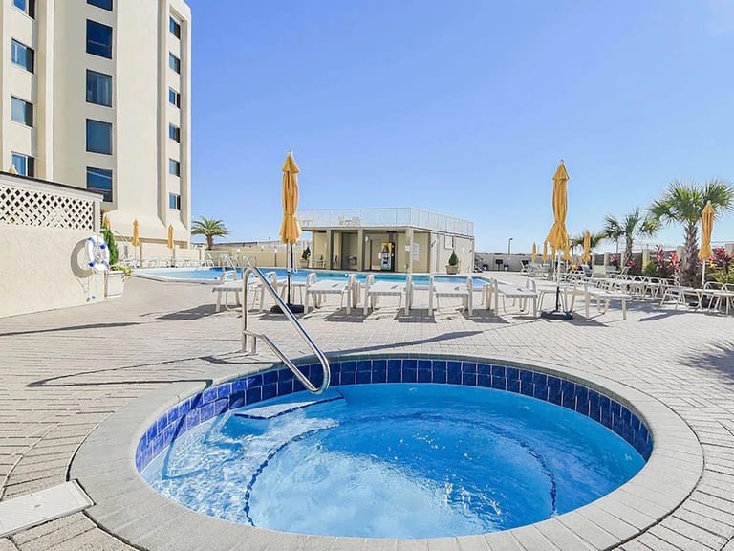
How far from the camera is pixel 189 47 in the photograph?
92.0 feet

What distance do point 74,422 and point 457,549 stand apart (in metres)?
2.44

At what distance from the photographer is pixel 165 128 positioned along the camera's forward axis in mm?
25359

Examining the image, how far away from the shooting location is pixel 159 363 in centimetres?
426

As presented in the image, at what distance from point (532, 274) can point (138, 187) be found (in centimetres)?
2166

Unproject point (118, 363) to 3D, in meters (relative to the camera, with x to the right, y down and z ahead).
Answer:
(-2.44, 0.86, 4.26)

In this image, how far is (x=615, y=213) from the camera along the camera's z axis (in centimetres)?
2086

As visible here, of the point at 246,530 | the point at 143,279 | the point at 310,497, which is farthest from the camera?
the point at 143,279

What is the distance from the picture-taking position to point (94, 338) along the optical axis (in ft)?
17.9

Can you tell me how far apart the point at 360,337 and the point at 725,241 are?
1595cm

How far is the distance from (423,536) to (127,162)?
25.1 metres

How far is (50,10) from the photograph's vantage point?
61.9 feet

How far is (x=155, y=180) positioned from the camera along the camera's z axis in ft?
81.2

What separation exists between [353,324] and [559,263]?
436 centimetres

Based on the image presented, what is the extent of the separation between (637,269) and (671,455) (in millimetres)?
18180

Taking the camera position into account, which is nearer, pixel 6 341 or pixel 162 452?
pixel 162 452

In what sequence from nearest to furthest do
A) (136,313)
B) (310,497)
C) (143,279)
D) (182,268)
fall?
(310,497) < (136,313) < (143,279) < (182,268)

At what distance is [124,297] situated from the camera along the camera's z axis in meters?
9.81

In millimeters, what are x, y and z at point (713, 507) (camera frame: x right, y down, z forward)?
(1503, 1005, 1875)

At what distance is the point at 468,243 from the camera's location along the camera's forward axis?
29672 millimetres

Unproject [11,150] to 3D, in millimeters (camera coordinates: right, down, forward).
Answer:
(-14157, -4973, 17234)

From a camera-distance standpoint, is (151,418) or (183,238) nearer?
(151,418)

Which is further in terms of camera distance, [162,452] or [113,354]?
[113,354]
